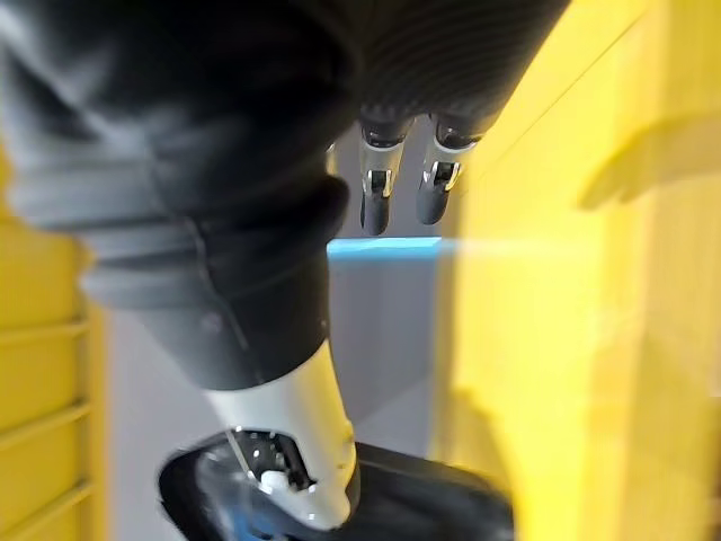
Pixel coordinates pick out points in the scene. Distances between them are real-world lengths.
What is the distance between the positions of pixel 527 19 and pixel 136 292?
3.60 inches

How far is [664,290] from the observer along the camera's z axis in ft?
0.479

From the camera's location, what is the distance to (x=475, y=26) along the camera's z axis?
62 millimetres

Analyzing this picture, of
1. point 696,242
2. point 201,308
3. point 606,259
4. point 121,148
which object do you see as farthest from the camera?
point 606,259

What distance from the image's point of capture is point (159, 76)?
0.043m

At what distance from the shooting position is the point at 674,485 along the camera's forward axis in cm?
13.8

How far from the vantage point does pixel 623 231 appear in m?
0.168

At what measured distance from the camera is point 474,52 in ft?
0.218

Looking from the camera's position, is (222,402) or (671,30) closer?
(222,402)

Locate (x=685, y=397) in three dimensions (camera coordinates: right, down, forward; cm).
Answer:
(13.6, 4.7, 13.5)

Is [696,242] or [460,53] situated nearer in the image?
[460,53]

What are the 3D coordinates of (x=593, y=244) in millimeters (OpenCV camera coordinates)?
(136, -22, 190)

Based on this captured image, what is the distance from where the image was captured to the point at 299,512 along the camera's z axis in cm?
11.0

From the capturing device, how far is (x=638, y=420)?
15.7 centimetres

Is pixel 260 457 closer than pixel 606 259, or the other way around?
pixel 260 457

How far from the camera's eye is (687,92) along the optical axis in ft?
0.442

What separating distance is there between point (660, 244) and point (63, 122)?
201 mm

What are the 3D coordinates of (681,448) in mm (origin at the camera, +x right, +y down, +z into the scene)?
(136, 68, 136)

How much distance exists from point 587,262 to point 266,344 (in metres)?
0.195

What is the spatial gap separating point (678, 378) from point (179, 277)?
0.188 metres

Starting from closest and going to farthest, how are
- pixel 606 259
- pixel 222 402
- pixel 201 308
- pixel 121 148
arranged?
pixel 121 148
pixel 201 308
pixel 222 402
pixel 606 259

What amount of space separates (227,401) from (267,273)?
0.150ft
